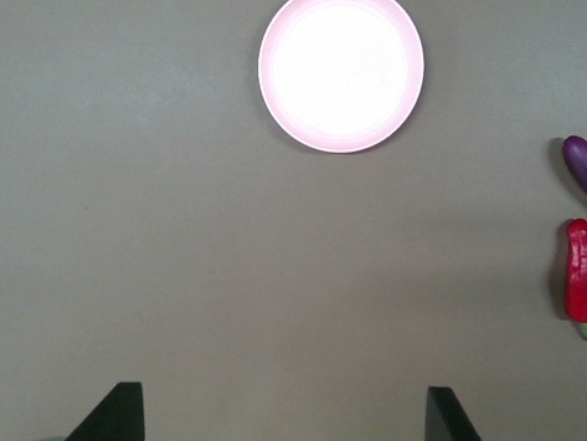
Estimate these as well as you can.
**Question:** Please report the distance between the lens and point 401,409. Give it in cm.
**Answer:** Approximately 67.4 centimeters

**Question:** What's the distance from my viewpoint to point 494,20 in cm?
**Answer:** Approximately 58.3 centimeters

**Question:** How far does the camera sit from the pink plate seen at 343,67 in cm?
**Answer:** Approximately 59.8 centimeters

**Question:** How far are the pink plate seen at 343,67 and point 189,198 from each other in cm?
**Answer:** Approximately 26.0 centimeters

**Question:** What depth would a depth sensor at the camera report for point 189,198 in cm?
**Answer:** Approximately 64.5 centimeters

